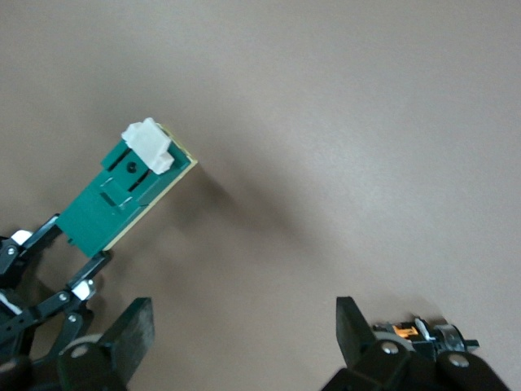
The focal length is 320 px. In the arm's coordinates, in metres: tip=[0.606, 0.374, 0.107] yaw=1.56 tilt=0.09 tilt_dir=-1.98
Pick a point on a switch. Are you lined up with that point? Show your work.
Switch: at (123, 196)
Where the gripper would land: (259, 252)
Error right in the image: about -0.106 m
Error up in the image: about 0.054 m
Image right, in the arm's axes = (cos(yaw), sin(yaw)) = (cos(1.56), sin(1.56)) = (0.011, 1.000)
Image up, in the arm's axes = (-sin(yaw), cos(yaw)) = (-1.000, 0.011)
Move = error right * image right + error up * image up = -0.106 * (0.011, 1.000) + 0.054 * (-1.000, 0.011) = (-0.055, -0.105) m
Goal = tip + move = (0.606, 0.374) + (-0.055, -0.105) = (0.551, 0.269) m
Distance to move = sqrt((-0.055)^2 + (-0.105)^2) = 0.119 m
Lined up (within 0.02 m)? 0.119 >= 0.02, so no
